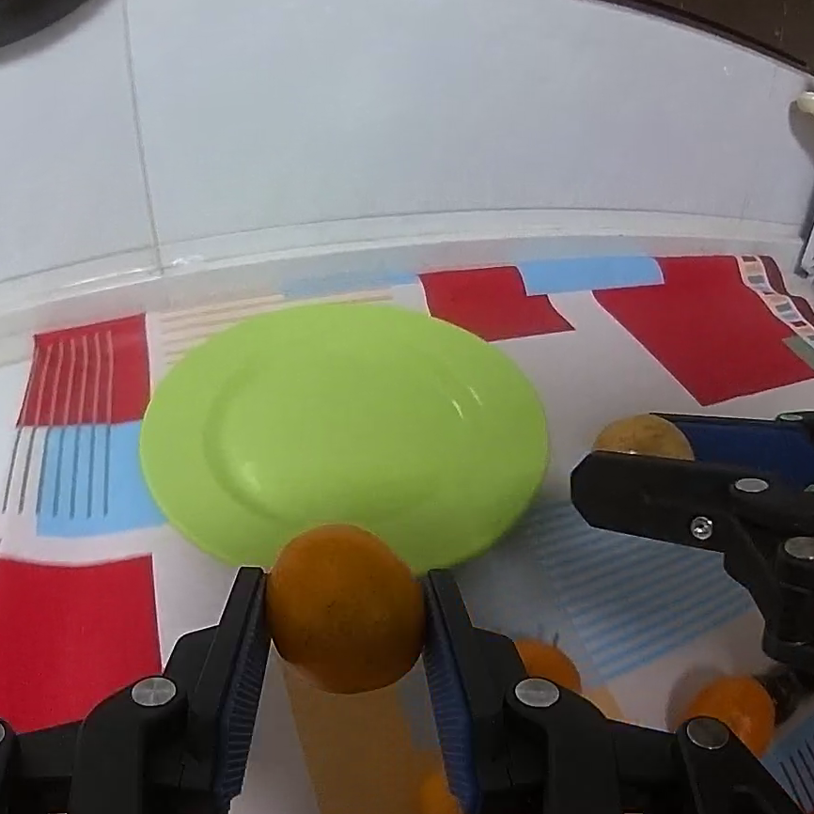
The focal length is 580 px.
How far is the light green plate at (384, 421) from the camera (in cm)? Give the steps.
Actual size ≈ 21.4 cm
Opposite edges: (141, 428), (547, 444)
Size in pixels = √((547 - 141)² + (444 - 428)²) = 406 px
Distance from the camera = focal length · actual size / size in pixels = 580 · 21.4 / 406 = 30.6 cm
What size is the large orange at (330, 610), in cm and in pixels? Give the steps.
Actual size ≈ 2.9 cm
Opposite edges: (267, 619), (421, 598)
Size in pixels = √((421 - 267)² + (619 - 598)²) = 155 px
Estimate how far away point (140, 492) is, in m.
0.29
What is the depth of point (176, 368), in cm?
33.4
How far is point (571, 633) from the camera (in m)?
0.23
